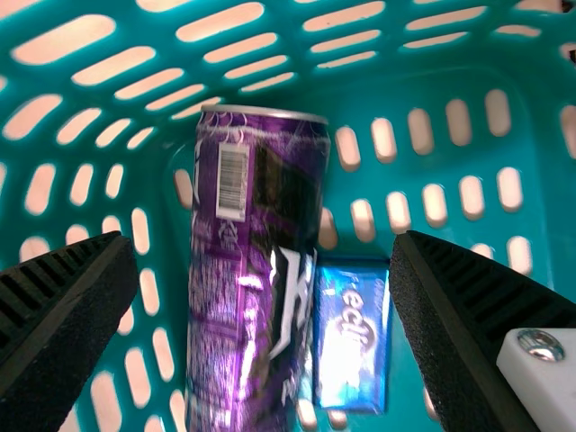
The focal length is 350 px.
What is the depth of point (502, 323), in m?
0.073
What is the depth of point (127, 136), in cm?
15.1
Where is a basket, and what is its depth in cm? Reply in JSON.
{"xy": [450, 81], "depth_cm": 16.3}
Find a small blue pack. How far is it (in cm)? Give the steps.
Position in the image: (351, 333)
Opposite edges: (313, 337), (389, 339)
Apparent span = √((389 - 313)² + (339 - 337)²) = 76 px
Actual span ≈ 3.6 cm
Distance = focal length · actual span / apparent span = 350 · 3.6 / 76 = 16.6 cm
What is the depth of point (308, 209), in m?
0.141
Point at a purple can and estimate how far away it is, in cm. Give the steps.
Position in the image: (243, 270)
Opposite edges: (189, 266), (312, 276)
Apparent span = √((312 - 189)² + (276 - 266)²) = 123 px
Actual span ≈ 5.2 cm
Distance = focal length · actual span / apparent span = 350 · 5.2 / 123 = 14.8 cm
